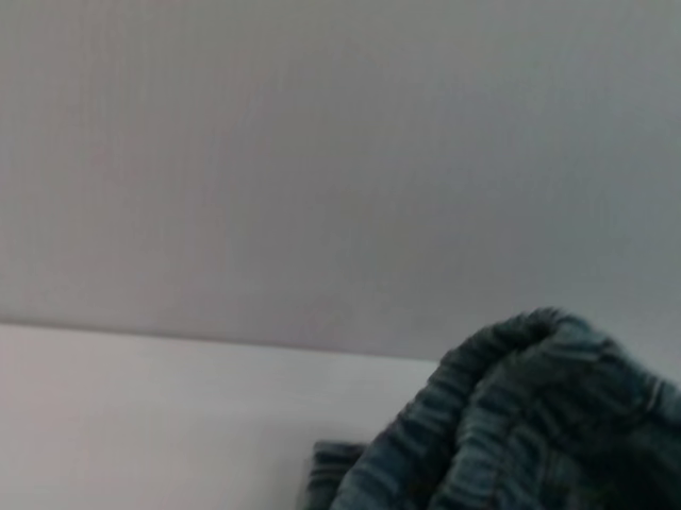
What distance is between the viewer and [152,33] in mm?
258

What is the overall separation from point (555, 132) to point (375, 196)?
0.086 meters

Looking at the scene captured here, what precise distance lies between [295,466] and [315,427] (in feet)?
0.084

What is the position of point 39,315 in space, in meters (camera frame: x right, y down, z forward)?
(-0.149, 0.029, 0.332)

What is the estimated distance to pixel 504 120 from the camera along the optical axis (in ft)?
0.946

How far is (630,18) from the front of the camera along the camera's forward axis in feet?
0.874

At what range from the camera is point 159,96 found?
10.73 inches

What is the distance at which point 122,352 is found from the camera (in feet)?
1.067

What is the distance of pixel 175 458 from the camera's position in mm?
278

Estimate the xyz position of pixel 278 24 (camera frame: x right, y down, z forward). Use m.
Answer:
(-0.022, -0.093, 0.259)

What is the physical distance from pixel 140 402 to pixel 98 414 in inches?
0.75

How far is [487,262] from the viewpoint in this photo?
0.334 meters

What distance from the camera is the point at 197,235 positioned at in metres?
0.312

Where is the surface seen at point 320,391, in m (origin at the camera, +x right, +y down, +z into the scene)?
(-0.006, 0.068, 0.327)

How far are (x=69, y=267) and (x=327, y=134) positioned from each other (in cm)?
14.2

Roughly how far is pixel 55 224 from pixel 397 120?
16.5 cm

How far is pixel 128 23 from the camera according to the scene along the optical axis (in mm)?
255

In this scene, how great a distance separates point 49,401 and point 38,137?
0.116 meters
